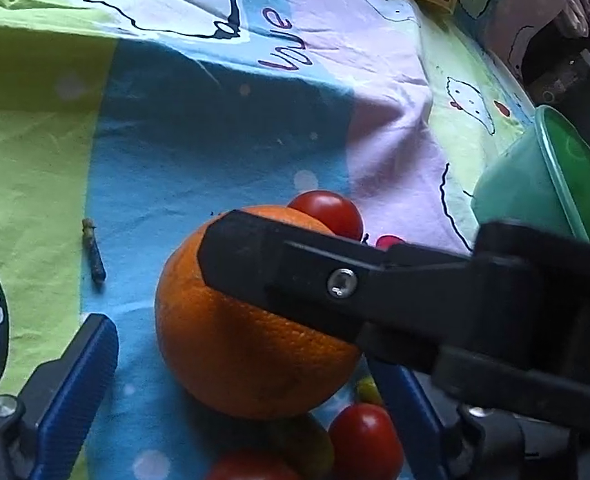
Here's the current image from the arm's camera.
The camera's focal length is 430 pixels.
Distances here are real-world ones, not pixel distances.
A straight line from pixel (415, 262) to pixel (577, 85) would be eighty-three centimetres long.
A straight line from pixel (176, 131) to pixel (477, 439) would be fifteen centimetres long.
A straight line from pixel (458, 411) to pixel (290, 367) would be four centimetres long.
Pixel (254, 148) has a depth from the camera of eighteen centimetres.
Between pixel (290, 367) and pixel (176, 131), the one that lies farther from the camera is pixel (176, 131).
Measured from the camera, pixel (415, 262) is seven centimetres away.
In camera coordinates, pixel (458, 411) has a depth of eight centimetres.
Looking through the camera, pixel (477, 439) is about seven centimetres away.
